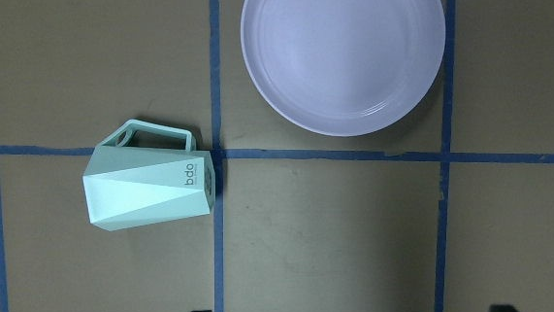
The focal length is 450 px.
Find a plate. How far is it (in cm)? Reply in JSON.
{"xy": [343, 32], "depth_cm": 45.9}
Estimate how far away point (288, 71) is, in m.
0.46
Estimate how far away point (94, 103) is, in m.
0.48
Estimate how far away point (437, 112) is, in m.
0.47
